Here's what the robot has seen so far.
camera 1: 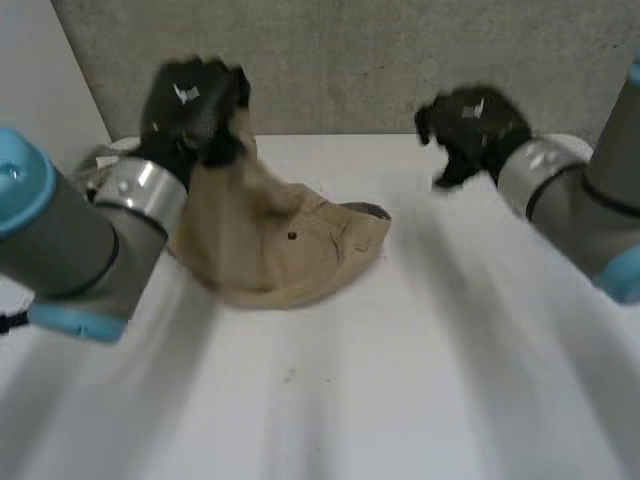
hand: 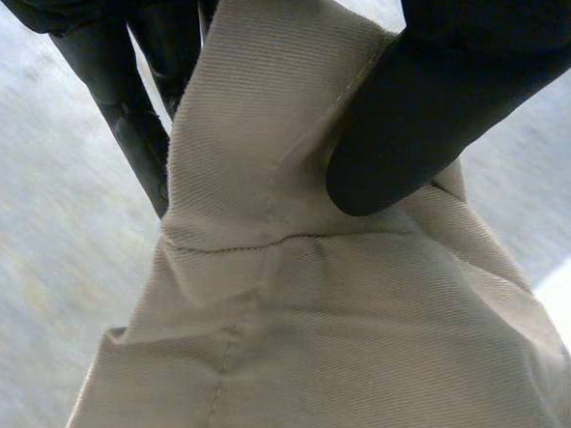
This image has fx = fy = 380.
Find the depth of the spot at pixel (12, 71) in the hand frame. It's about 0.595 metres away.
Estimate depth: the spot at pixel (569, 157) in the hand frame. I'd estimate 0.878 metres.
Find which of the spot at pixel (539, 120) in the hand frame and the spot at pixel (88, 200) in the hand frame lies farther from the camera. That would be the spot at pixel (539, 120) in the hand frame.
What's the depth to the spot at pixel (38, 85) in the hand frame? About 0.600 metres from the camera.
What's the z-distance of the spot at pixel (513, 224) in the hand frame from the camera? Around 0.779 metres.
